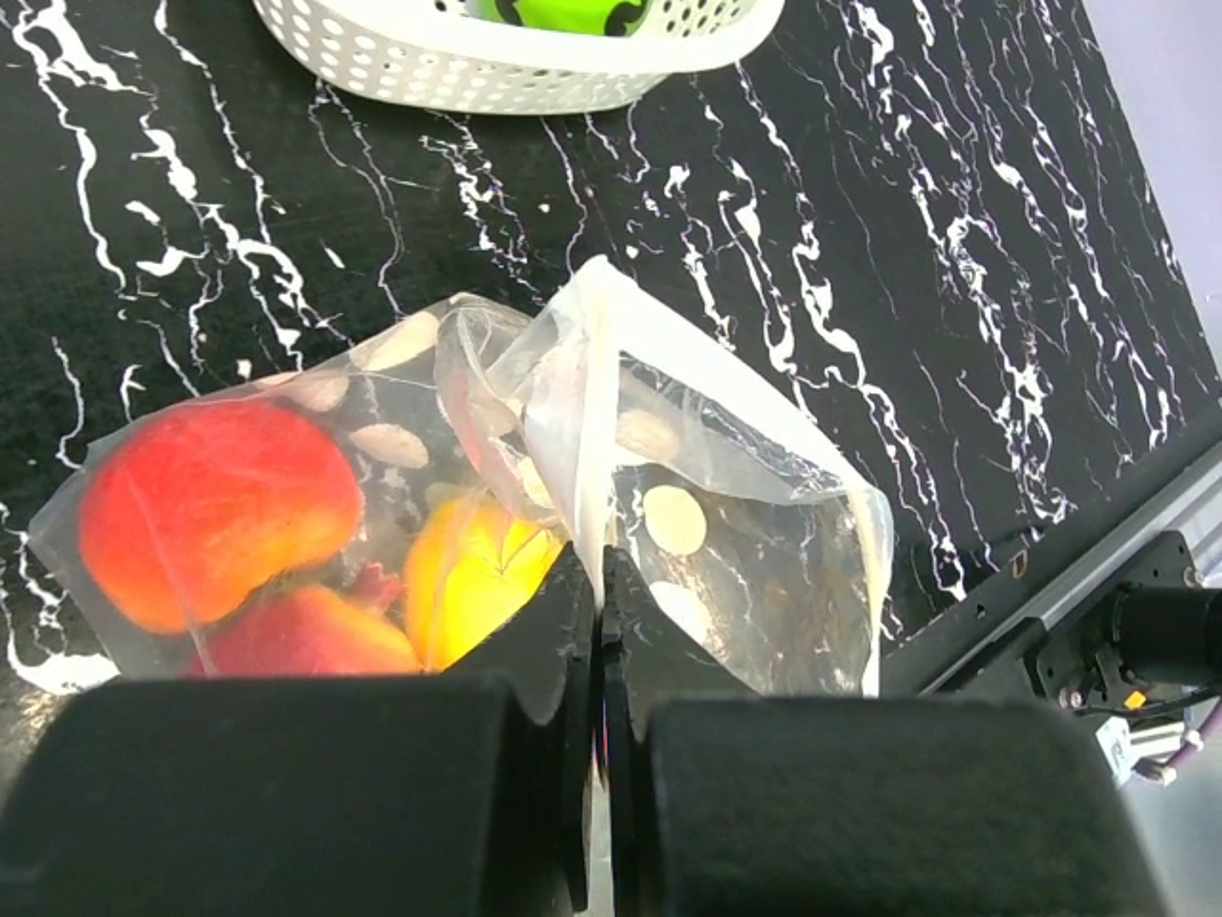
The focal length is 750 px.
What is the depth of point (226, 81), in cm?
29.9
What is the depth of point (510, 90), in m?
0.313
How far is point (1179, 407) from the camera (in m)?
0.588
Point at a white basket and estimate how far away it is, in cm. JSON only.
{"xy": [409, 52], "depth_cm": 27.0}
